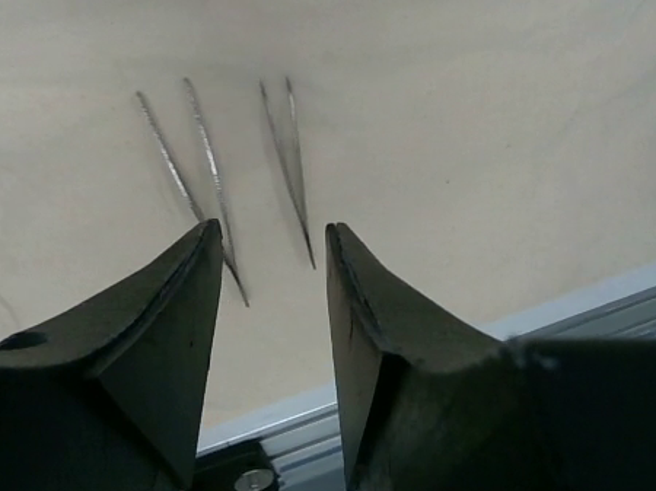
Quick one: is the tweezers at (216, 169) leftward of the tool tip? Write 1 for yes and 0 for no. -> 1
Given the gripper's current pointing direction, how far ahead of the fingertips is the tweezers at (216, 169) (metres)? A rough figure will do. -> 0.09
